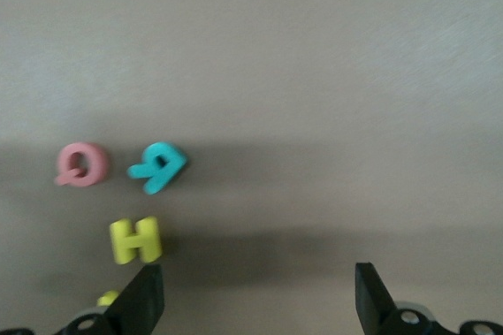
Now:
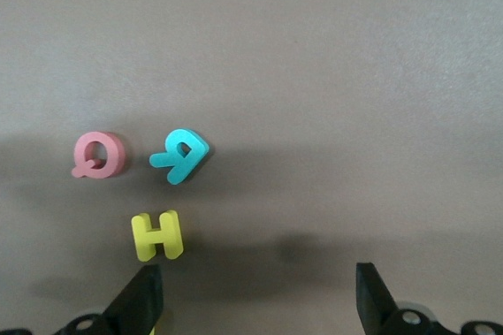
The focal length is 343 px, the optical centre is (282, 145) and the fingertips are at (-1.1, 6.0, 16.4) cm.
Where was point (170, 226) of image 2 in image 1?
[149, 231]
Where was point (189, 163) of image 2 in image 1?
[167, 175]
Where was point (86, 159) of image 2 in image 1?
[68, 168]
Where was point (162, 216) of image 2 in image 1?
[140, 223]
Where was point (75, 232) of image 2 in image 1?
[59, 235]
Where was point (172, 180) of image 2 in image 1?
[150, 190]
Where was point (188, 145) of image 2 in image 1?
[166, 157]
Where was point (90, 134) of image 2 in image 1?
[73, 145]
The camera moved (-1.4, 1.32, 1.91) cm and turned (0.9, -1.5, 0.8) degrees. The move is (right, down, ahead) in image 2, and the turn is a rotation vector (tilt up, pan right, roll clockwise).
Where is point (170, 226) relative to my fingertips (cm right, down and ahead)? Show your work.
Same point in image 1: (149, 231)
Lens distortion: small
With the camera's turn undone = (149, 231) rotated by (-0.9, 1.5, -0.8) degrees = (160, 238)
Shift in y = 238 - 226 = 12 px
Pixels from centre = 238 - 145 = 93 px
Depth = (focal length * move down - pixels from centre * move ahead) / shift = (343 * 1.32 - 93 * 1.91) / 12 = (452.76 - 177.63) / 12 = 275.13 / 12 = 22.9 cm
Right of the camera = (x - centre x) * depth / focal length = (170 - 282) * 22.9 / 343 = -7.5 cm
Down from the camera = (y - centre y) * depth / focal length = (226 - 145) * 22.9 / 343 = 5.4 cm
Offset = (right, down, depth) - fingertips = (-7.5, 5.4, 22.9) - (-1.1, 6.0, 16.4) = (-6.4, -0.6, 6.5) cm
Would the fingertips close on that exact spot? no
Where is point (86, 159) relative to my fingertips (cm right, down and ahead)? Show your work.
Same point in image 1: (68, 168)
Lens distortion: small
With the camera's turn undone = (68, 168) rotated by (-0.9, 1.5, -0.8) degrees = (80, 176)
Shift in y = 176 - 159 = 17 px
Pixels from centre = 176 - 145 = 31 px
Depth = (focal length * move down - pixels from centre * move ahead) / shift = (343 * 1.32 - 31 * 1.91) / 17 = (452.76 - 59.21) / 17 = 393.55 / 17 = 23.2 cm
Right of the camera ≈ -13.4 cm
Down from the camera ≈ 1.0 cm
Offset = (right, down, depth) - fingertips = (-13.4, 1.0, 23.2) - (-1.1, 6.0, 16.4) = (-12.3, -5.0, 6.8) cm
Would the fingertips close on that exact spot? no
